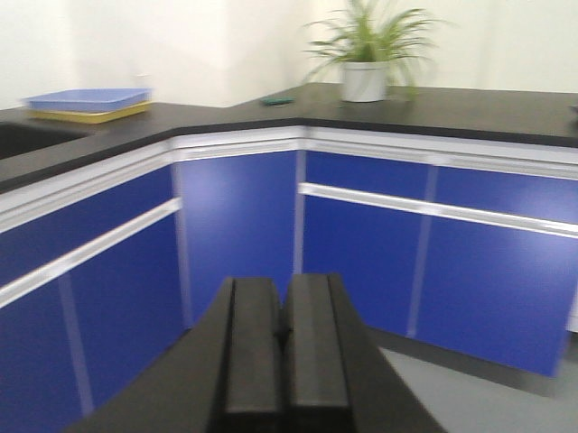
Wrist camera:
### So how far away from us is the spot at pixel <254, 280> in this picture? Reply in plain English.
The spot at pixel <254, 280> appears at a camera distance of 4.3 in.

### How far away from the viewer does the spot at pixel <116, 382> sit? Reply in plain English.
The spot at pixel <116, 382> appears at a camera distance of 45.7 in.

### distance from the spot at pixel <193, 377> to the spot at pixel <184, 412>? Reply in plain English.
The vector from the spot at pixel <193, 377> to the spot at pixel <184, 412> has a length of 0.4 in.

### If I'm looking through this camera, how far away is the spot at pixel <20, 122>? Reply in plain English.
The range from the camera to the spot at pixel <20, 122> is 51.0 in.

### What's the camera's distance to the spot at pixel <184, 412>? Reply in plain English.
The distance from the camera to the spot at pixel <184, 412> is 2.6 in.

